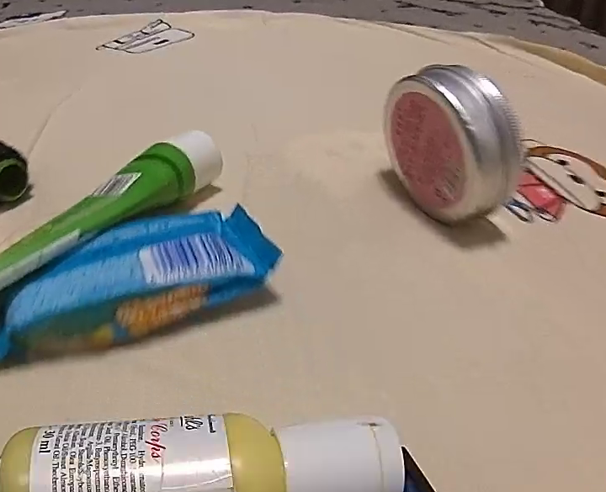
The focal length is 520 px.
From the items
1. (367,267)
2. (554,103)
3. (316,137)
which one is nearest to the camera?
(367,267)

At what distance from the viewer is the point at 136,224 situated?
0.181 metres

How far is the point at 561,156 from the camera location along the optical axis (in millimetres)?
309

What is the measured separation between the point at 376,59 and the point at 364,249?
0.833 ft

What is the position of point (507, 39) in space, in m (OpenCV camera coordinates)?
(0.230, -0.228, 0.505)

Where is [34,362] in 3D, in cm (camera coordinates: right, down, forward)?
(-8.5, 3.6, 14.6)

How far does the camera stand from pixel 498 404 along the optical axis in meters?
0.151

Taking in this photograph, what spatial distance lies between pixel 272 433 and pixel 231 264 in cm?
7.5

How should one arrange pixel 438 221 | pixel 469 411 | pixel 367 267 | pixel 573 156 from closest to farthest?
pixel 469 411 < pixel 367 267 < pixel 438 221 < pixel 573 156

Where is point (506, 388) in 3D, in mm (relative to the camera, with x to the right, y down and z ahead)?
(68, 44, 157)

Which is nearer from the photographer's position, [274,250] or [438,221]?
[274,250]

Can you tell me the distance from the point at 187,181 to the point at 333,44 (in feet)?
0.911

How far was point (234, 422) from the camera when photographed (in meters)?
0.097

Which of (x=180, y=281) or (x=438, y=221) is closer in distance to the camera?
(x=180, y=281)

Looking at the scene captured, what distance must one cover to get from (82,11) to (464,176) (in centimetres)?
54.1

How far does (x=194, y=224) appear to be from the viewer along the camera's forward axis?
0.588 feet

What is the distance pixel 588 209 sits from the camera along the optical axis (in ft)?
0.852

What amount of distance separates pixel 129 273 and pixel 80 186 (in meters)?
0.097

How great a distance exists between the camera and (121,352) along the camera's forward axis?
154mm

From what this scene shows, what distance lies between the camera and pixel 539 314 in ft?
0.615

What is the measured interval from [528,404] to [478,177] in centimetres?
8.9

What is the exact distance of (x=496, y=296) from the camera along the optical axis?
0.633 feet

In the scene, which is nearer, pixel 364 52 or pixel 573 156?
pixel 573 156
